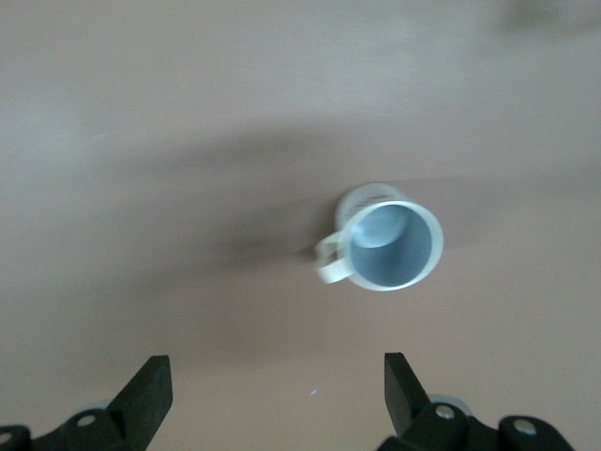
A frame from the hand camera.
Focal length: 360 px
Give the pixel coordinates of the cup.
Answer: column 387, row 247
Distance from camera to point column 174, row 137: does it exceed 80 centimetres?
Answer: No.
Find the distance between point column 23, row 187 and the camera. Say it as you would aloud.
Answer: Forty-one centimetres.
